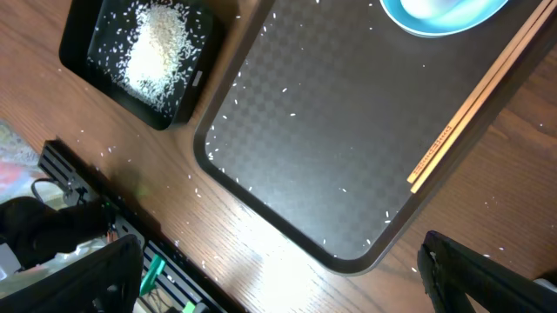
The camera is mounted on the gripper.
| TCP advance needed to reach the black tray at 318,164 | 25.1 cm |
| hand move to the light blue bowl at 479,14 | Right 18.6 cm, then up 8.2 cm, then forward 21.8 cm |
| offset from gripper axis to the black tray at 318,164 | Right 5.2 cm, then down 9.0 cm |
